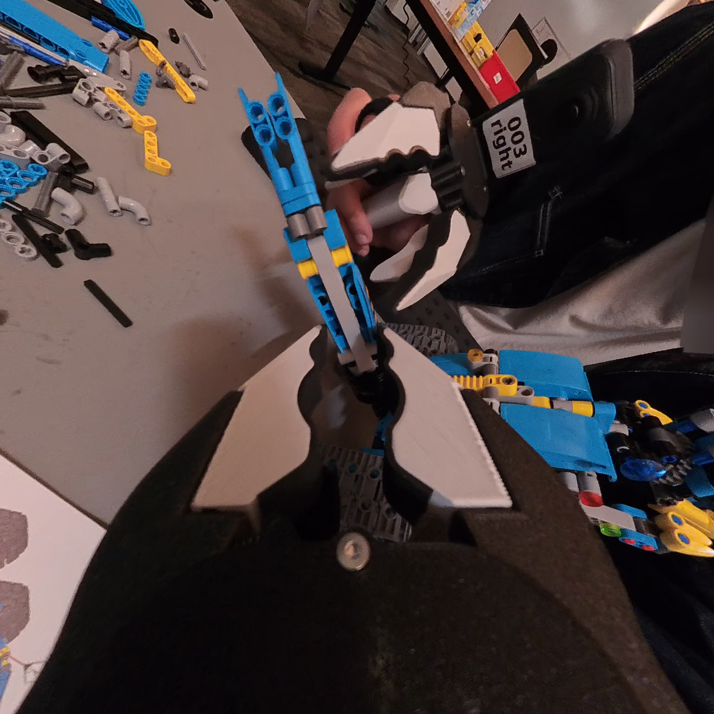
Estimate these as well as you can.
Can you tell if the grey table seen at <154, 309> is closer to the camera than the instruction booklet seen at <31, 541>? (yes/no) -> No.
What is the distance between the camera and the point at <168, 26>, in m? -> 0.292m.
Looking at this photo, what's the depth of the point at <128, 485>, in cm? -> 14.5cm.
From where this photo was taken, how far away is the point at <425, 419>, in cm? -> 8.3cm.
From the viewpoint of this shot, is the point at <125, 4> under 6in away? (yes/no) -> No.
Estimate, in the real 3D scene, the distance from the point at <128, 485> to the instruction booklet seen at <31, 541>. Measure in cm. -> 3.4cm.
